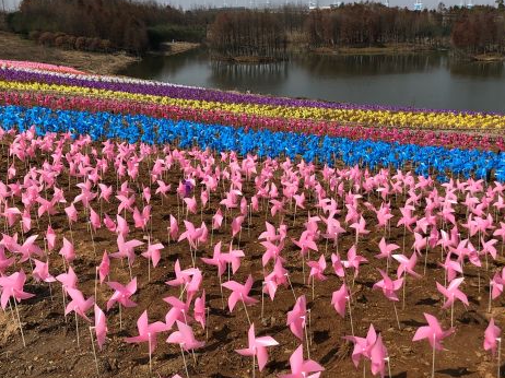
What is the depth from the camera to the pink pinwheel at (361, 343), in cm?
383.4
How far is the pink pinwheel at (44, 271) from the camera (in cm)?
489.8
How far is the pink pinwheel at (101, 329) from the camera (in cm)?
411.3
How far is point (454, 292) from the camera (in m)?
4.46
